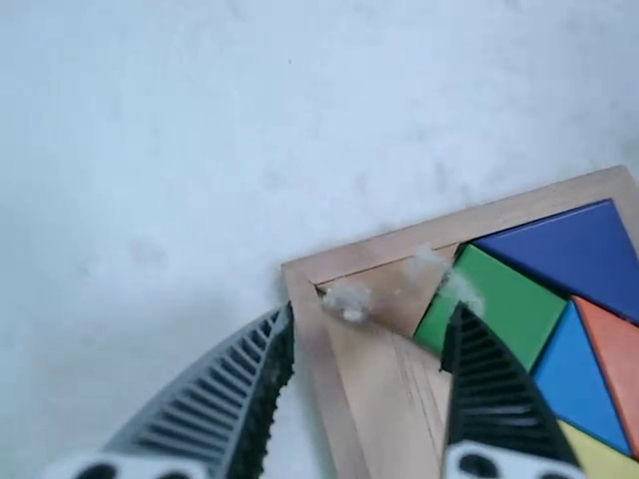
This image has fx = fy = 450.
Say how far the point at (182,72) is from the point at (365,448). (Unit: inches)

Approximately 5.3 in.

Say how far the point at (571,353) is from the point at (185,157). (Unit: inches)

Approximately 5.2 in.

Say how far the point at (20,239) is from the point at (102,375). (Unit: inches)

Approximately 2.1 in.

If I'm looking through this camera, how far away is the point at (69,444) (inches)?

I'd estimate 5.5 in.

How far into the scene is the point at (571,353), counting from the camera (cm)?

12.9 cm, roughly.

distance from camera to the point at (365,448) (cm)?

Close to 13.3 cm.

